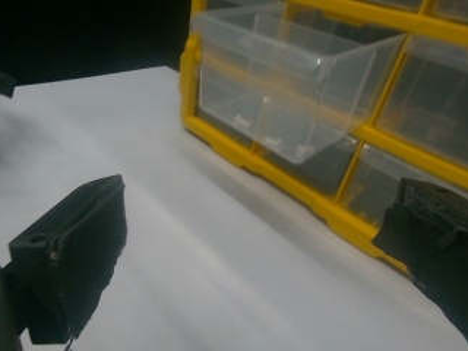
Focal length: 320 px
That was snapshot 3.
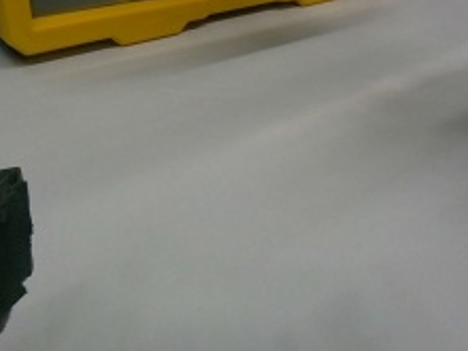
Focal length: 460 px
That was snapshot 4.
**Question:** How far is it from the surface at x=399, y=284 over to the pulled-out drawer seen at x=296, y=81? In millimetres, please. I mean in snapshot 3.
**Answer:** 223 millimetres

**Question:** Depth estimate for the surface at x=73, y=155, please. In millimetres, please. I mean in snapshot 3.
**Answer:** 391 millimetres

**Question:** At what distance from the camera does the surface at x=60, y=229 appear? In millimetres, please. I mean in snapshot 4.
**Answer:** 186 millimetres

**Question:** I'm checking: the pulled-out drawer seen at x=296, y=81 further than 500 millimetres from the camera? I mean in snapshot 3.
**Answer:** No

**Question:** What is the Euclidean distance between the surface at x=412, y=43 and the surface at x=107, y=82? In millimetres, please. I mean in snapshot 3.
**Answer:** 506 millimetres

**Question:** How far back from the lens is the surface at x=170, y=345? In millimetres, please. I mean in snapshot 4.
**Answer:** 156 millimetres

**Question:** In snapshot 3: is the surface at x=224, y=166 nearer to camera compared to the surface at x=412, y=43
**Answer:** No

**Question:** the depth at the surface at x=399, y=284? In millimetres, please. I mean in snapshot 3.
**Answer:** 303 millimetres

